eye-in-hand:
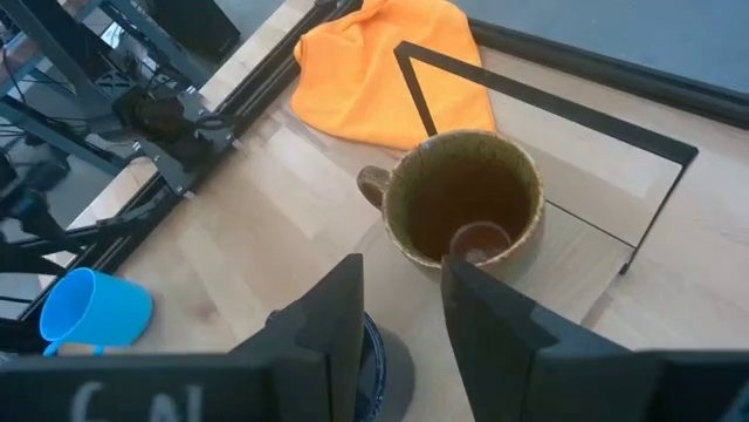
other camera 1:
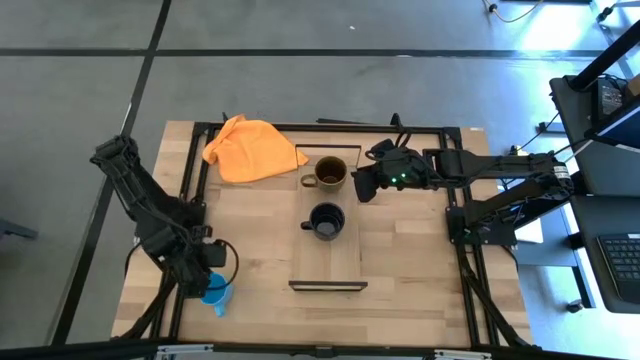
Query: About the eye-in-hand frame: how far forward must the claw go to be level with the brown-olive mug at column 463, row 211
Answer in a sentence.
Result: Looking down the gripper's axis, the fingertips are behind the brown-olive mug at column 463, row 211 by 205 mm.
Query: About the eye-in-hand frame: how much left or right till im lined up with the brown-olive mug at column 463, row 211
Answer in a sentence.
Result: The side-to-side move that centers the gripper on the brown-olive mug at column 463, row 211 is 64 mm right.
